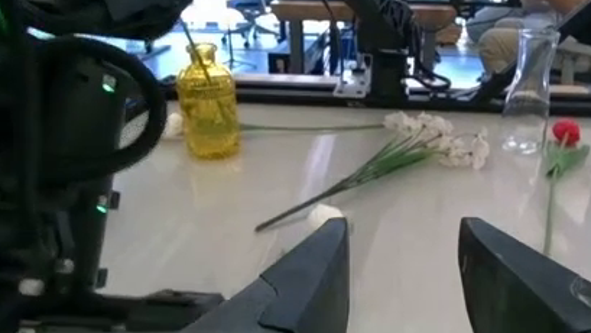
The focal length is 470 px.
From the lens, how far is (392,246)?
1.275ft

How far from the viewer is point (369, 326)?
12.19 inches

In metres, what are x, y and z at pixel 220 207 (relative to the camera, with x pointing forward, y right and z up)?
(0.462, -0.069, -0.039)

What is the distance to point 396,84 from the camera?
69.0 centimetres

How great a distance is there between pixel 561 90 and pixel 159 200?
0.63 metres

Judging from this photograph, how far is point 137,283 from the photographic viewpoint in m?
0.37

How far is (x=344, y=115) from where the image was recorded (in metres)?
0.69

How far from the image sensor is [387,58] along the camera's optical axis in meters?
0.68

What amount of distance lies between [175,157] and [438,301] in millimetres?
360

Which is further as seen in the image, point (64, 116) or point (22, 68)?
point (64, 116)

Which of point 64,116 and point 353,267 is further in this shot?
point 353,267

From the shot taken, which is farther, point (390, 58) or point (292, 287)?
point (390, 58)

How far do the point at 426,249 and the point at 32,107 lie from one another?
294 mm

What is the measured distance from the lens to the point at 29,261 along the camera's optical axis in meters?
0.19

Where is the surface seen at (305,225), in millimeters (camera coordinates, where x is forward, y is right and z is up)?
(426, 11, -53)

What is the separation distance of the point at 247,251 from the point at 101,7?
226 mm

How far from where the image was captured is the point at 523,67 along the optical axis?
1.749 ft
